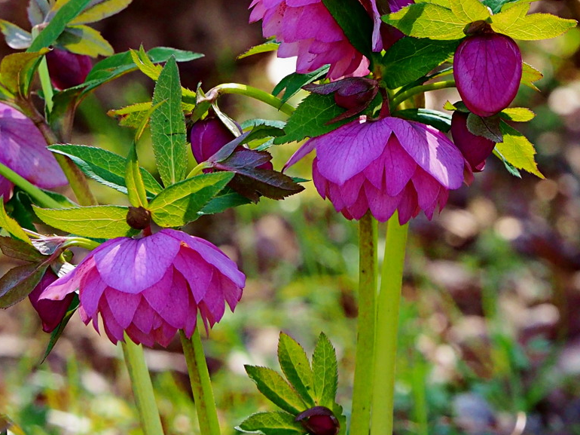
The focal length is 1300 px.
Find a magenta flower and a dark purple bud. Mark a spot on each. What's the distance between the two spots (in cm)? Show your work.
Magenta flower: at (152, 286), depth ≈ 37.8 cm
Dark purple bud: at (487, 72), depth ≈ 38.5 cm
Gap in the image plane ≈ 11.6 cm
Depth gap = 38.5 - 37.8 = 0.7 cm
Straight-line distance = √(gap in the image plane² + depth gap²) = √(11.6² + 0.7²) = 11.6 cm
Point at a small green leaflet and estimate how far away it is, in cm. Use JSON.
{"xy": [169, 126], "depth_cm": 39.9}
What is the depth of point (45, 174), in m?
0.454
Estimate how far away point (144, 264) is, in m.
0.376
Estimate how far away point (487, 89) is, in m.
0.385
